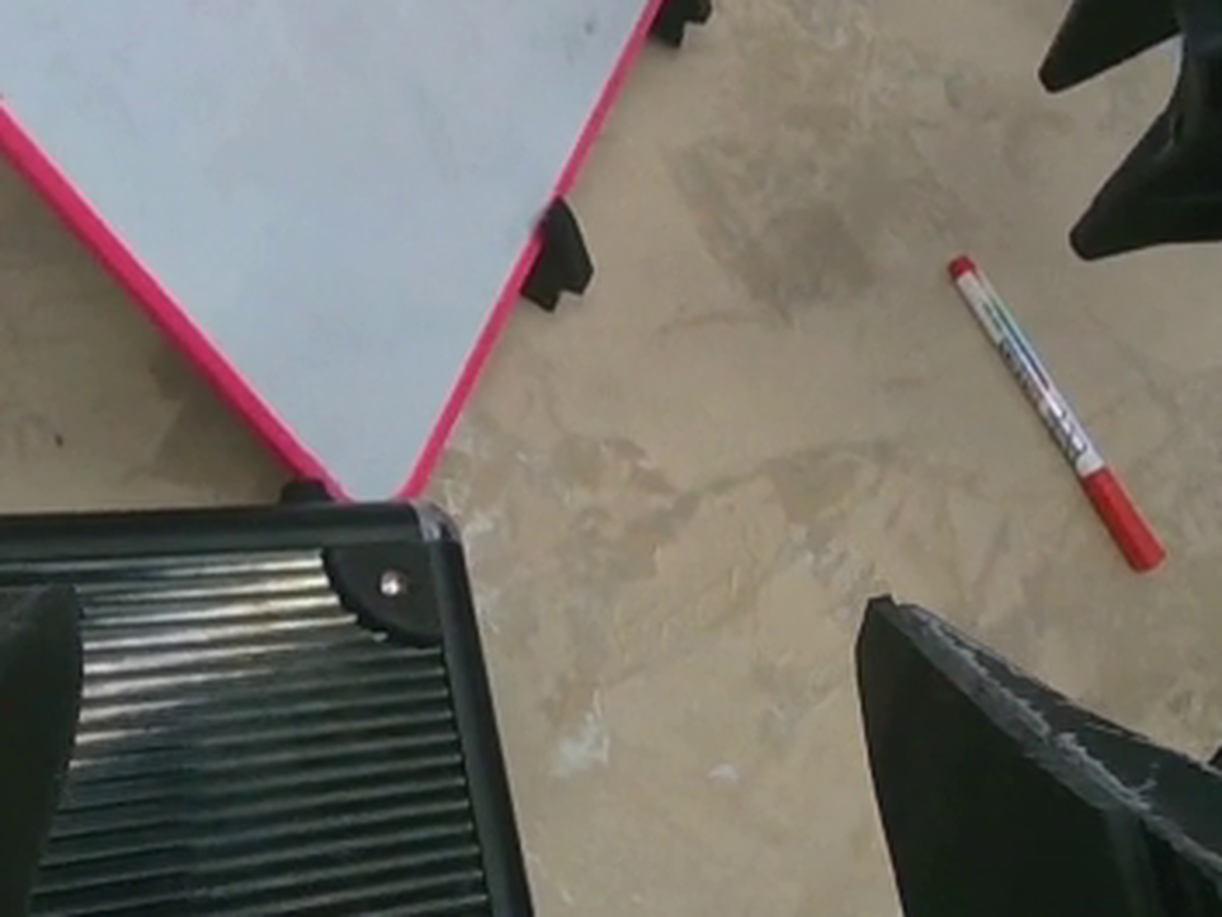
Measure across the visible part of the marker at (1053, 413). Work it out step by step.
Actual size ≈ 14.3 cm
Edges: (955, 259), (1154, 569)
Size in pixels = √((1154 − 955)² + (569 − 259)²) = 368 px
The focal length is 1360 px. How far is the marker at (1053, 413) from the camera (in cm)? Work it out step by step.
Depth = focal length × actual size / size in pixels = 1360 × 14.3 / 368 = 52.8 cm
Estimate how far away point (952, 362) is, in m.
0.529
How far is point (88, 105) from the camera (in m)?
0.293
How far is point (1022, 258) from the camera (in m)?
0.579
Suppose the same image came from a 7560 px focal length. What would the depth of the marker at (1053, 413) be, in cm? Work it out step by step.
Depth = focal length × actual size / size in pixels = 7560 × 14.3 / 368 = 293.8 cm
